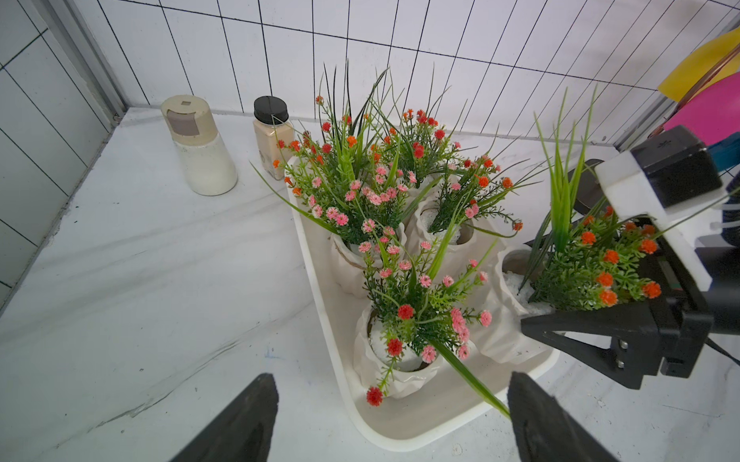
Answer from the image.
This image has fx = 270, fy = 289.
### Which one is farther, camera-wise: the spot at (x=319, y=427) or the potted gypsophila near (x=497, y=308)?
The spot at (x=319, y=427).

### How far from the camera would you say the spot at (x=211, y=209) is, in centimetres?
About 37.8 cm.

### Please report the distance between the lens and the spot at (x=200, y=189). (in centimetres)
About 38.3 cm.

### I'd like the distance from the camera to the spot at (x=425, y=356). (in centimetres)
About 17.4 cm.

